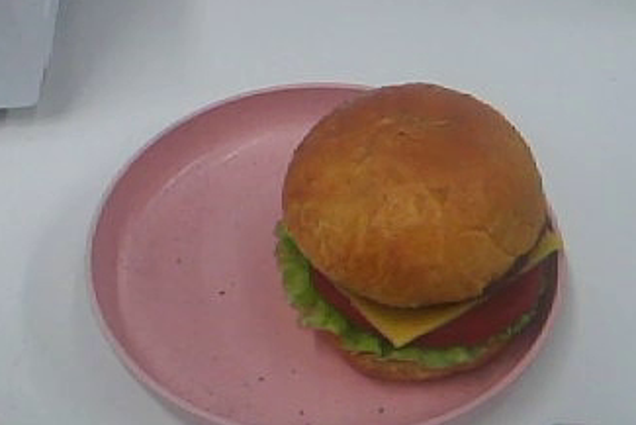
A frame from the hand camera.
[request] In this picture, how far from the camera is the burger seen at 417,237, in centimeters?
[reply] Maybe 33.6 cm.
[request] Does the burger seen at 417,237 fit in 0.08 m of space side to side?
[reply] Nope.
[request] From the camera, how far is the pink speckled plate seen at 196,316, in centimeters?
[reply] 42.9 cm, roughly.
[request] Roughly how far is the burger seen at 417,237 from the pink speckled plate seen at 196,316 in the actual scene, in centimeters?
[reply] I get 12.9 cm.
